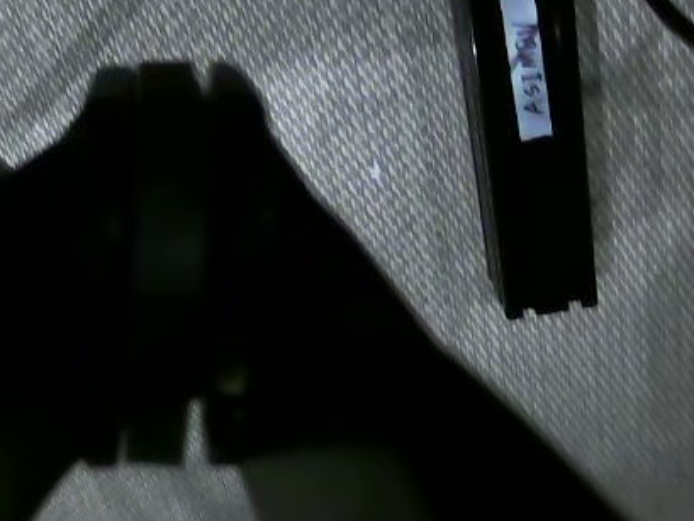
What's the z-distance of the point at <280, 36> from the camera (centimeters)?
62.3 centimeters

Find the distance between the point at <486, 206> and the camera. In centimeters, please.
69.0 centimeters

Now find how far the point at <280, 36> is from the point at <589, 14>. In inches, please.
7.9 inches

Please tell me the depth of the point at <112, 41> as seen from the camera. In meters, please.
0.618 meters

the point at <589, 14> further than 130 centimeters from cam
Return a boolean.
False

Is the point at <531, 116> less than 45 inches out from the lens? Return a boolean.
True

